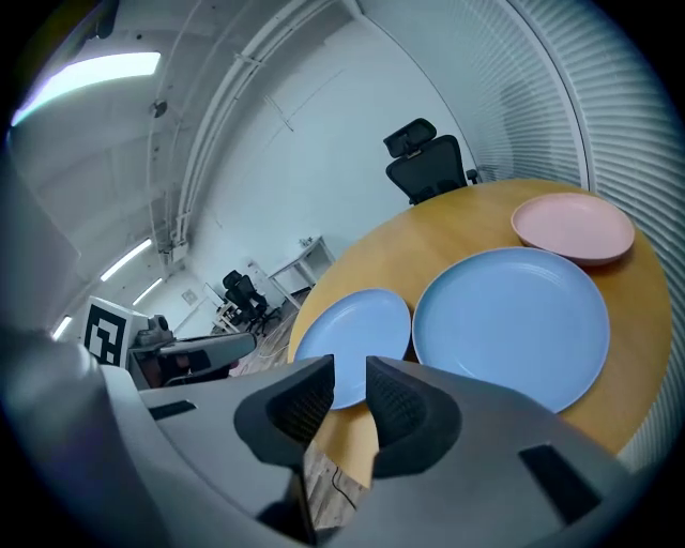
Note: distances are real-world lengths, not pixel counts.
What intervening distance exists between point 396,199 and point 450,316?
1739 millimetres

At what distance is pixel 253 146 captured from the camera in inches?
67.29

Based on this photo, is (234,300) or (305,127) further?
(234,300)

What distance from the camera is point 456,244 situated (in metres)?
0.354

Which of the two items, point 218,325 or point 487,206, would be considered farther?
point 218,325

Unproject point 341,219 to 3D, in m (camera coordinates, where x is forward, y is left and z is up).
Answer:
(2.005, 0.033, 0.718)

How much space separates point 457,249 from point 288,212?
7.494 feet

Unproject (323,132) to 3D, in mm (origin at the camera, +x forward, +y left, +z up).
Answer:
(1439, 230, 1598)

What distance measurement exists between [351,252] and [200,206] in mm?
3835

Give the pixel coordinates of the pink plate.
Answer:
(574, 228)

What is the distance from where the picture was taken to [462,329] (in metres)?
0.193

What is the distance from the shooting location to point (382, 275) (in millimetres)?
447

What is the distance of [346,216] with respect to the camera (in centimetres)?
196.3

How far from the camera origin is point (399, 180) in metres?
1.081

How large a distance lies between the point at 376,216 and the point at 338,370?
184.1 cm

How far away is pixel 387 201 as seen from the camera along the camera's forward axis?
5.547 ft

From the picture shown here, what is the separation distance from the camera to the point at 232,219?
2.553 m

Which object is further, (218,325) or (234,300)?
(218,325)
